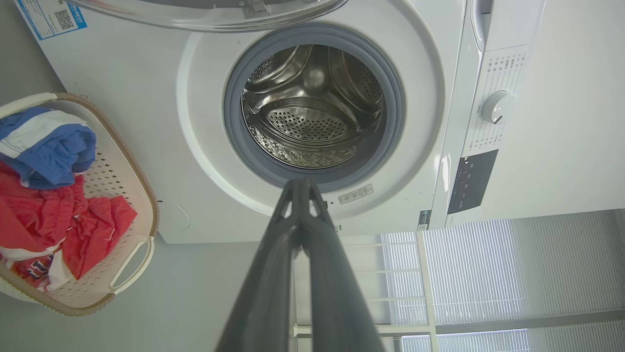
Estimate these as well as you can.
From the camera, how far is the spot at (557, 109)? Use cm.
Roughly 43.3 centimetres.
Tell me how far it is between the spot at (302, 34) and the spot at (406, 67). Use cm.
Roughly 18.2 centimetres in a straight line.
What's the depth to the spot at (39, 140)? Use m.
I'd estimate 0.287 metres.
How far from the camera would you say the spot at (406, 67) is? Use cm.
Its depth is about 40.3 centimetres.
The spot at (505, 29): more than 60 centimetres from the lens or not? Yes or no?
No.
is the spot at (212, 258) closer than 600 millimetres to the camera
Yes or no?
No.
